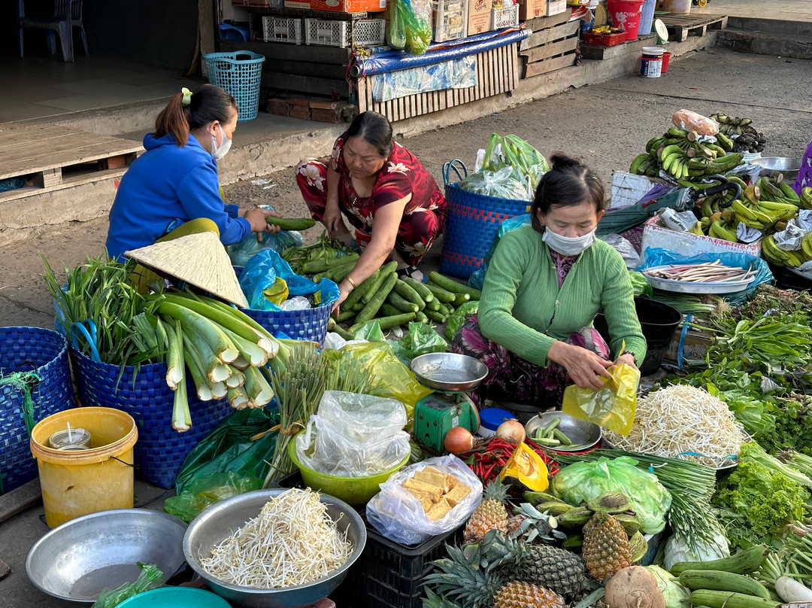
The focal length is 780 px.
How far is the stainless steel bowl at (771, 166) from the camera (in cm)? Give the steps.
Edge pixels: (749, 161), (798, 171)
Physical size: about 37.5 cm
Apparent size = sqrt((798 - 749)^2 + (171 - 161)^2) = 50 px
Distance from the camera = focal length * physical size / apparent size = 780 * 37.5 / 50 = 585.0 cm
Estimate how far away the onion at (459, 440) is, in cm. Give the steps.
Edge pixels: (443, 440), (474, 440)
Physical size: about 10.9 cm
Apparent size = 474 - 443 = 31 px
Distance from the camera = focal length * physical size / apparent size = 780 * 10.9 / 31 = 274.3 cm
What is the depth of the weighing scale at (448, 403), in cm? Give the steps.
Edge pixels: (441, 352), (441, 455)
Physical size: about 38.7 cm
Apparent size = 455 - 352 = 103 px
Distance from the camera = focal length * physical size / apparent size = 780 * 38.7 / 103 = 293.1 cm
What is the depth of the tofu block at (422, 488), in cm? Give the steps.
Edge pixels: (406, 479), (440, 497)
Physical size: about 12.4 cm
Apparent size = sqrt((440 - 406)^2 + (497 - 479)^2) = 38 px
Distance from the camera = focal length * physical size / apparent size = 780 * 12.4 / 38 = 254.5 cm
